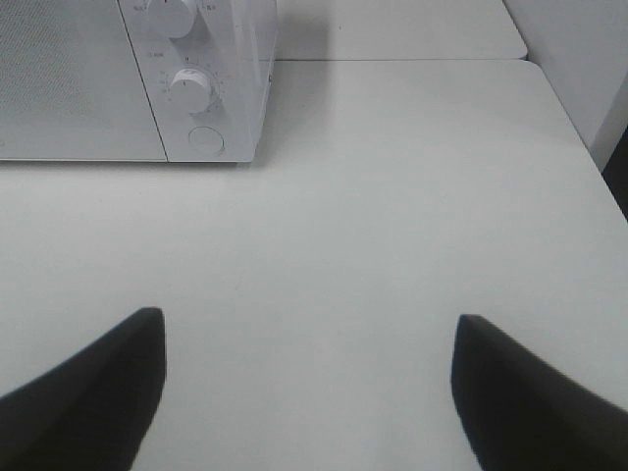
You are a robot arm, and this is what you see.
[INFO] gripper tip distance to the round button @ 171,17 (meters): 0.360
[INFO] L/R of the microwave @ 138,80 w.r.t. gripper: left
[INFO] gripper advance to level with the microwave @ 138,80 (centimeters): 37.6
